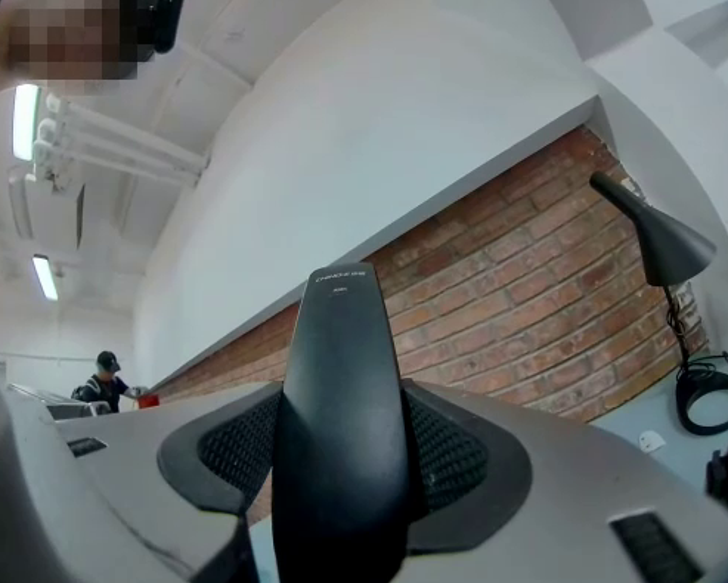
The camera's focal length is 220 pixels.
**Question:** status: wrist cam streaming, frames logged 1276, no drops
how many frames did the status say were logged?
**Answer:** 1276 frames

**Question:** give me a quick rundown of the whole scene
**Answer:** The view is tilted and fisheye-distorted, with a long black piece of the gripper in the center. Behind it is an indoor room with white upper walls, exposed brick and ceiling lights. A black lamp stands on the right, and someone in a dark cap is off in the background on the left.

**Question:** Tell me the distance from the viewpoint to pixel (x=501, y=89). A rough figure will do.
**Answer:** Roughly 395 millimetres from the viewpoint.

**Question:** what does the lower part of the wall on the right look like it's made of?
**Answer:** It looks like reddish brick with pale mortar.

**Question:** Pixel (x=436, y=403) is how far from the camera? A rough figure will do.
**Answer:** It's about 88 millimetres away.

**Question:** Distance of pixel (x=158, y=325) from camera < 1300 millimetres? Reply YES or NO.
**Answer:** NO.

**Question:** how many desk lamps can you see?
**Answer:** Just one.

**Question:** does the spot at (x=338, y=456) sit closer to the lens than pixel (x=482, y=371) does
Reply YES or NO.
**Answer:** YES.

